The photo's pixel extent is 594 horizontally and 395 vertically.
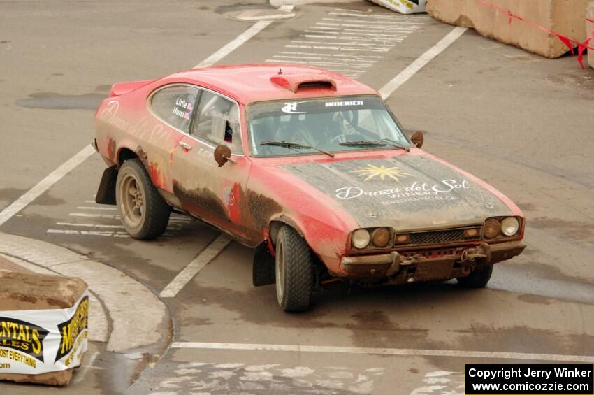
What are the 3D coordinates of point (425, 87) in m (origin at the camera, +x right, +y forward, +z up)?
(2.01, 35.16, 1.71)

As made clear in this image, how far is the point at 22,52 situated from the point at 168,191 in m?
18.9

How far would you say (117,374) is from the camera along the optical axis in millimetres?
15492

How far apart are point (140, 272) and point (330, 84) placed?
240cm

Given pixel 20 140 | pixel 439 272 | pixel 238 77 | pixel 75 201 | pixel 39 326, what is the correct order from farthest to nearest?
pixel 20 140, pixel 75 201, pixel 238 77, pixel 439 272, pixel 39 326

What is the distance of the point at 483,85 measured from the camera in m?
35.3

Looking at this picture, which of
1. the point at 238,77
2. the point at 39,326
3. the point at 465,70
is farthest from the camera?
the point at 465,70

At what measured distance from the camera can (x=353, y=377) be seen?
50.3 feet

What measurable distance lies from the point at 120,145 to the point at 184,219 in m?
1.71

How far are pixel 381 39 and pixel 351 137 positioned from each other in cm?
2188

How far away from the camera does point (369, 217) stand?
16.8m

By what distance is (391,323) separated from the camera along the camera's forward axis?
1758 cm

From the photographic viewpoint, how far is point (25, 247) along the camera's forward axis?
21406 millimetres

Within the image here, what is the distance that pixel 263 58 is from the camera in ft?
127

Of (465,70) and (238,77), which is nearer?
(238,77)

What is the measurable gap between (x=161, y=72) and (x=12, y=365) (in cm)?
2222

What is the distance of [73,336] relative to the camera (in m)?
14.8

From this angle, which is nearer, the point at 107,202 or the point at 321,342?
the point at 321,342

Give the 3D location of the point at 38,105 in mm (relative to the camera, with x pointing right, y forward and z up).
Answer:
(-3753, 32781, 1341)

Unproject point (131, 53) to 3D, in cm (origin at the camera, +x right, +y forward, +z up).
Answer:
(-289, 3928, 251)

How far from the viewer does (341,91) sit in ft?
66.6

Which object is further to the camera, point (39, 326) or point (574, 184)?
point (574, 184)

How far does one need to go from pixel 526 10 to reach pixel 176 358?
76.1 ft
